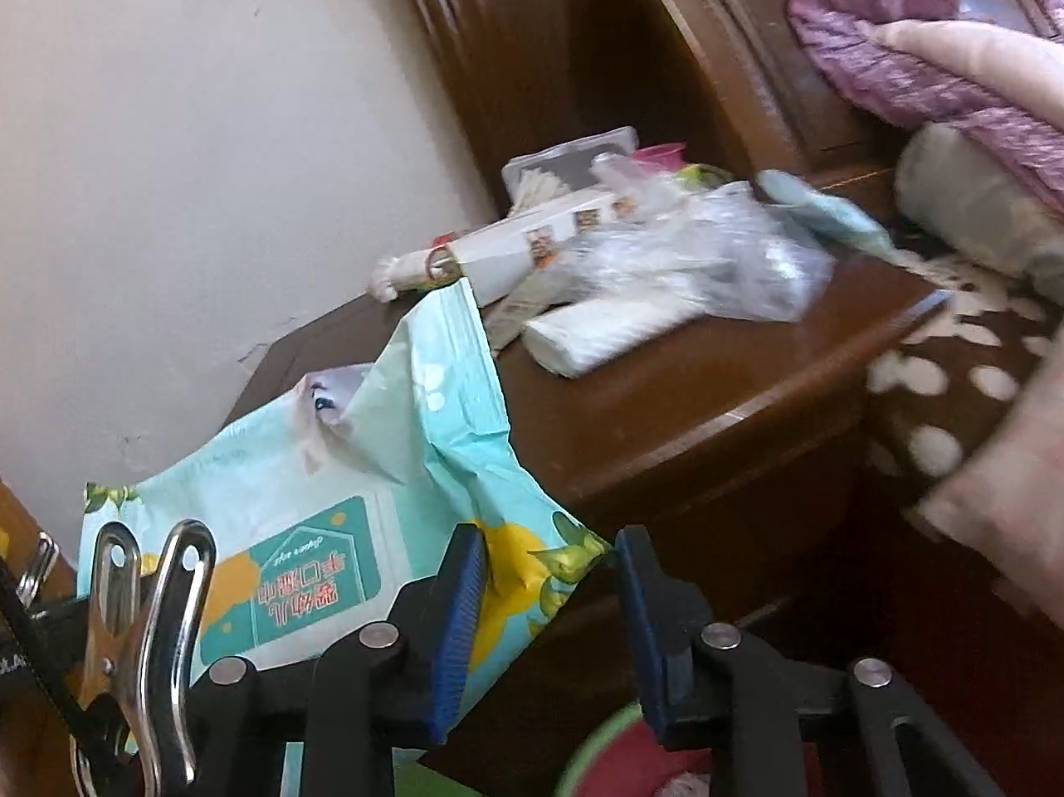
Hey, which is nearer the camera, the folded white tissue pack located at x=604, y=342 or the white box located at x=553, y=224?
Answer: The folded white tissue pack
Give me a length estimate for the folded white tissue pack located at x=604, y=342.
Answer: Roughly 76 millimetres
